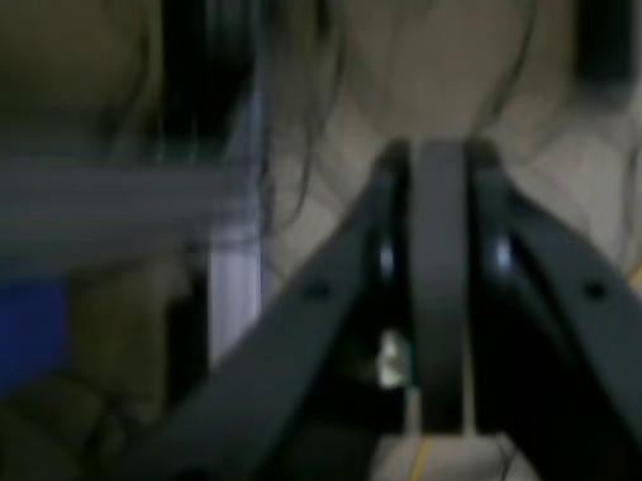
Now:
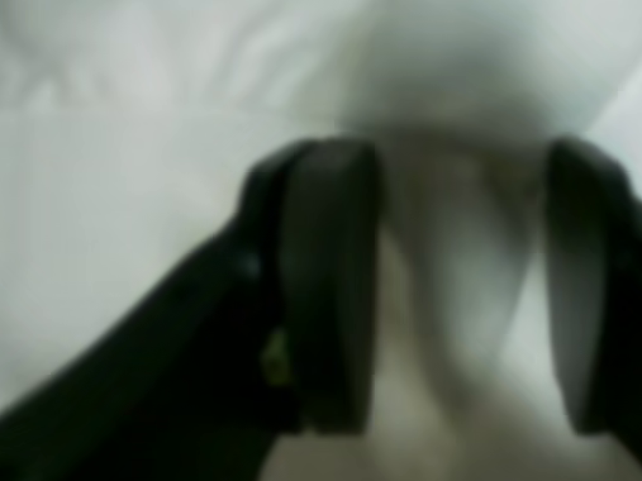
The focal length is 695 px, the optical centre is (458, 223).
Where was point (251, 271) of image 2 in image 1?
on the gripper
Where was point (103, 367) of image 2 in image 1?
on the gripper
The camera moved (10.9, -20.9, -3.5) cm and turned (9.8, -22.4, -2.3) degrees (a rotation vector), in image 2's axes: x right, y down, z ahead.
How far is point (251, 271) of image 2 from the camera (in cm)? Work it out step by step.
In image 1: it moves with the camera, so can't triangulate
Depth ≈ 8.5 cm
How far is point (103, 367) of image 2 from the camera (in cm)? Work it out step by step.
In image 1: it moves with the camera, so can't triangulate
Depth ≈ 7.0 cm
